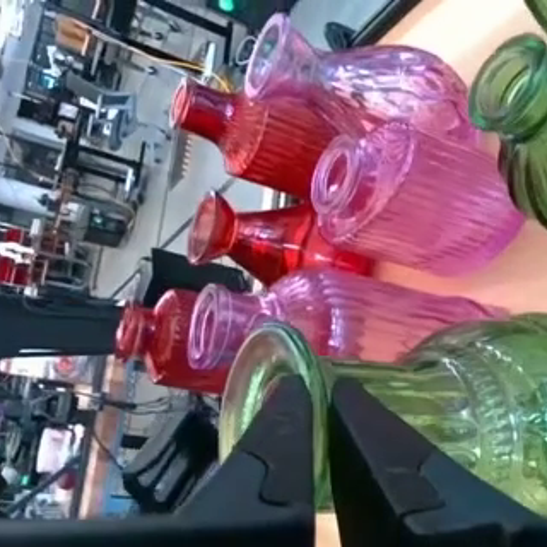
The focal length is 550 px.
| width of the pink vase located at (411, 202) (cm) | 6 |
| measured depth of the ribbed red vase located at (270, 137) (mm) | 305 |
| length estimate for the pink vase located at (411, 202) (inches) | 4 |
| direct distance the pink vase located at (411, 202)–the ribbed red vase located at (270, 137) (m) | 0.11 |
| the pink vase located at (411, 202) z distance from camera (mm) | 224 |
